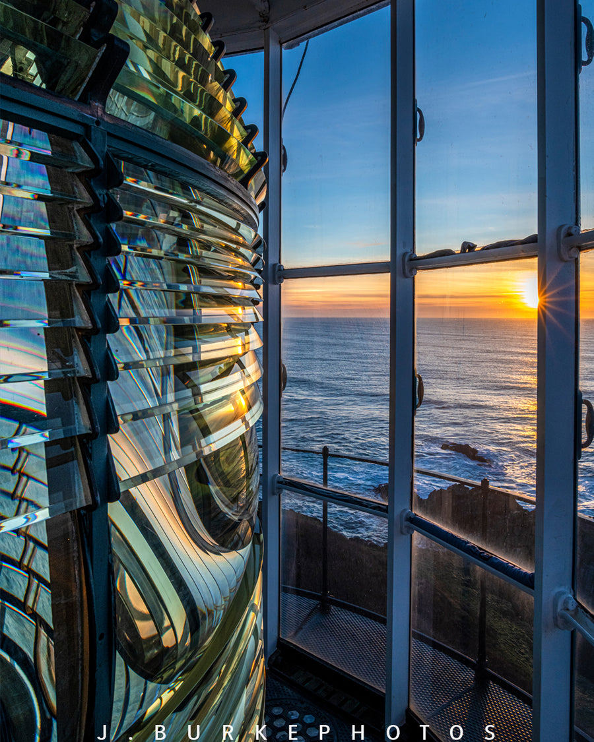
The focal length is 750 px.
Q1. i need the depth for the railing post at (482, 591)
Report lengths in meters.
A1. 3.16 meters or so.

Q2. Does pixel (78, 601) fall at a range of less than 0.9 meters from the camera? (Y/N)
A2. N

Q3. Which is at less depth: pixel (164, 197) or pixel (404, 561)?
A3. Going with pixel (164, 197).

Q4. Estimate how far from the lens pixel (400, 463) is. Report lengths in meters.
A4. The depth is 3.42 meters.

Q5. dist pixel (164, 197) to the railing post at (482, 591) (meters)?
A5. Straight line: 2.48 meters.

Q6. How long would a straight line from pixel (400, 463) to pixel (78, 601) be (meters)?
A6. Roughly 2.38 meters in a straight line.

